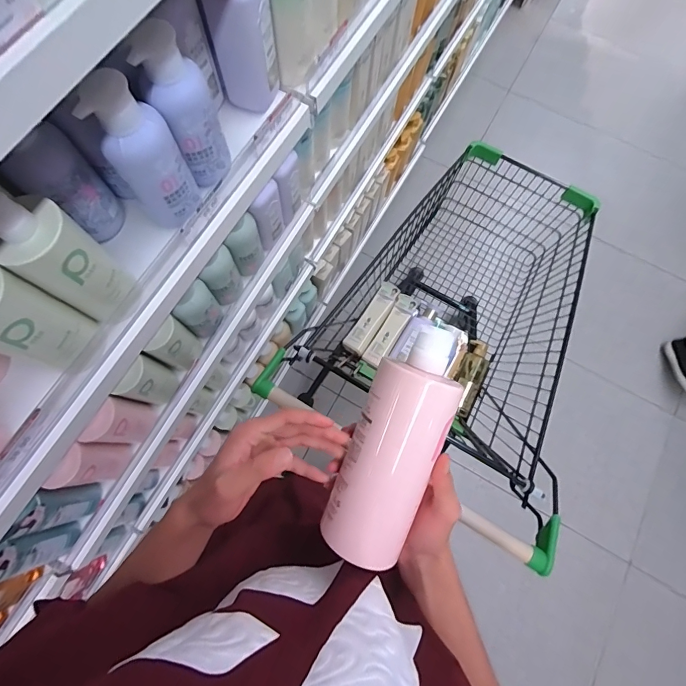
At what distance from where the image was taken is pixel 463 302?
1260 mm

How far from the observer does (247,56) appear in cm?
53.9

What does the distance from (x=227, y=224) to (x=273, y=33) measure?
0.921 ft

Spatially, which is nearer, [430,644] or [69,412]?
[430,644]

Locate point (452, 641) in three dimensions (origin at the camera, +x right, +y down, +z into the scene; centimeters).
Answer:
(10.0, 27.6, 38.1)

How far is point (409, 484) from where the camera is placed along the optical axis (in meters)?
0.36

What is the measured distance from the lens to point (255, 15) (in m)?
0.49

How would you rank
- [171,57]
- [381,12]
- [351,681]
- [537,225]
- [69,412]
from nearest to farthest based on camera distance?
[351,681]
[171,57]
[69,412]
[381,12]
[537,225]

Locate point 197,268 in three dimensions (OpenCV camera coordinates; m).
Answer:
(-0.219, -0.112, 0.574)

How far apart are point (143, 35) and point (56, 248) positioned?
9.28 inches

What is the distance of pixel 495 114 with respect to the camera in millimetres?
1922

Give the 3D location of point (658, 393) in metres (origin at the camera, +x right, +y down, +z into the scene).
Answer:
(1.262, 0.198, 1.647)

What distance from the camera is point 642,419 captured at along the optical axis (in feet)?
5.02

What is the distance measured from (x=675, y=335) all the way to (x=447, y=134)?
1.28m

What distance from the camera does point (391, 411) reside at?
35.5 centimetres

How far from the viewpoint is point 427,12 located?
1.05m

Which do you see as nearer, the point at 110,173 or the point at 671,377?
the point at 110,173

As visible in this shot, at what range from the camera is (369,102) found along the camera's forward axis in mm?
980

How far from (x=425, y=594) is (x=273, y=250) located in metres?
0.70

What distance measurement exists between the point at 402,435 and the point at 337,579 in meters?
0.14

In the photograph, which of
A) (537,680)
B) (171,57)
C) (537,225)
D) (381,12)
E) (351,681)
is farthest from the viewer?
(537,680)

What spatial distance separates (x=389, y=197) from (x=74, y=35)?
1.48 meters

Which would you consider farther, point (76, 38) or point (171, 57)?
point (171, 57)
